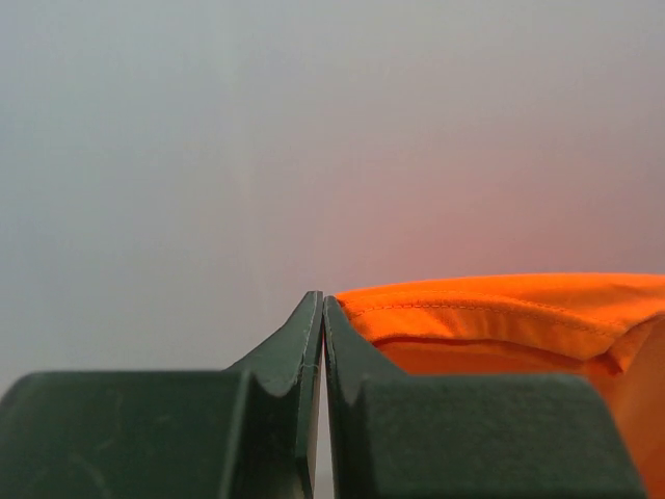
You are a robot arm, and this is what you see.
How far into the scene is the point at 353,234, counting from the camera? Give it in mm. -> 396 mm
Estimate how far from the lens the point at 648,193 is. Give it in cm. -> 42.9 cm
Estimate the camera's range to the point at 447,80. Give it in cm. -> 36.6 cm
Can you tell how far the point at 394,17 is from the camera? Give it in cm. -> 34.6 cm
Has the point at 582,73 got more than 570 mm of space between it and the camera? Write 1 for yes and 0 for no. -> 0
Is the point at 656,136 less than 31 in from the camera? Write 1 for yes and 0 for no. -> 1
